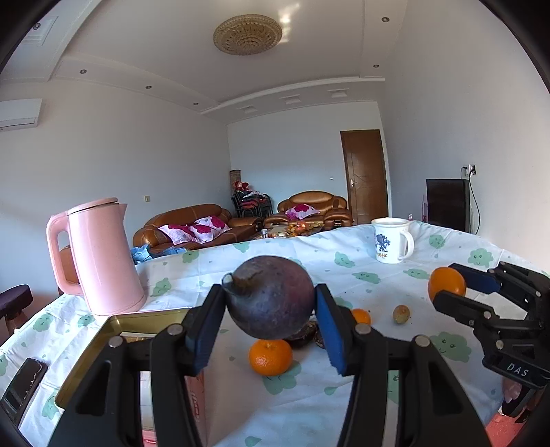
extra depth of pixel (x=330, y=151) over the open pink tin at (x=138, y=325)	3.811 meters
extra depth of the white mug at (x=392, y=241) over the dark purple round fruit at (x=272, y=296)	0.322 meters
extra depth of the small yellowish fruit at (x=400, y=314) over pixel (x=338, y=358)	0.158 meters
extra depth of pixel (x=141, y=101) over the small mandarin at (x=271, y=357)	2.117 meters
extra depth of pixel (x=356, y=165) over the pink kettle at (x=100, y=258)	3.692 meters
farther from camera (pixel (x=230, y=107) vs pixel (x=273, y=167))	pixel (x=273, y=167)
